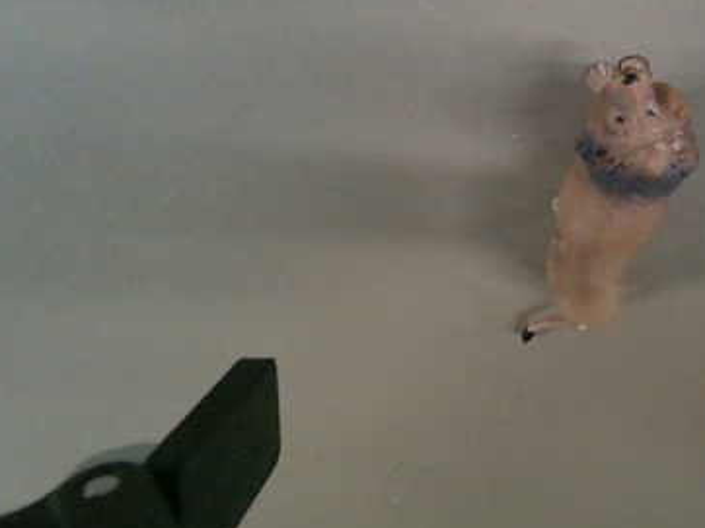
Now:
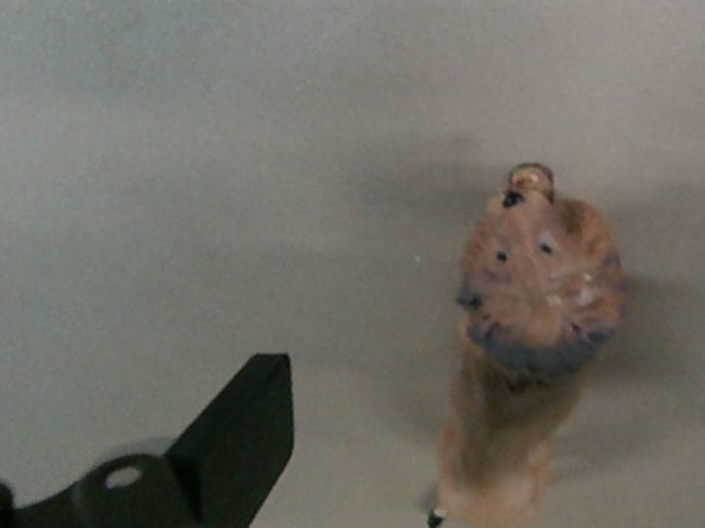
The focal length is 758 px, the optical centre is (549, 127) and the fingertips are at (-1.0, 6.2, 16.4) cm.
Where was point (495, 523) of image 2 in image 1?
[595, 317]
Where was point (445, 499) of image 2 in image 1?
[555, 305]
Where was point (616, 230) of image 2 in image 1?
[688, 104]
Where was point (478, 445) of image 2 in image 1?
[584, 260]
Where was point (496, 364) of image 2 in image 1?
[609, 195]
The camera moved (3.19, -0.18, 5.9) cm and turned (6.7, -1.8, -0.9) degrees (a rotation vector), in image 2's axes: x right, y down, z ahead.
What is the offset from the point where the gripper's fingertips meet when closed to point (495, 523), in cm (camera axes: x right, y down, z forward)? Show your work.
In image 1: (595, 317)
Lens distortion: small
Without the rotation = (595, 317) rotated by (-6.7, 1.8, 0.9) degrees = (617, 416)
Parallax in x = 617 - 495 = 122 px
Pixels from centre = 617 - 549 = 68 px
Depth = (focal length * move right - pixels from centre * move ahead) / parallax = (758 * 3.19 - 68 * 5.9) / 122 = (2418.02 - 401.2) / 122 = 2016.82 / 122 = 16.5 cm
Right of the camera = (x - centre x) * depth / focal length = (495 - 549) * 16.5 / 758 = -1.2 cm
Down from the camera = (y - centre y) * depth / focal length = (523 - 127) * 16.5 / 758 = 8.6 cm
Offset = (right, down, depth) - fingertips = (-1.2, 8.6, 16.5) - (-1.0, 6.2, 16.4) = (-0.2, 2.4, 0.1) cm
Would closing now pinch that exact spot? no
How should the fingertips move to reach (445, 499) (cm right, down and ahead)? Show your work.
In image 1: (555, 305)
Lens distortion: small
Without the rotation = (555, 305) rotated by (-6.7, 1.8, 0.9) degrees = (576, 402)
Parallax in x = 576 - 445 = 131 px
Pixels from centre = 576 - 549 = 27 px
Depth = (focal length * move right - pixels from centre * move ahead) / parallax = (758 * 3.19 - 27 * 5.9) / 131 = (2418.02 - 159.3) / 131 = 2258.72 / 131 = 17.2 cm
Right of the camera = (x - centre x) * depth / focal length = (445 - 549) * 17.2 / 758 = -2.4 cm
Down from the camera = (y - centre y) * depth / focal length = (499 - 127) * 17.2 / 758 = 8.4 cm
Offset = (right, down, depth) - fingertips = (-2.4, 8.4, 17.2) - (-1.0, 6.2, 16.4) = (-1.4, 2.2, 0.8) cm
Would closing now pinch that exact spot? no
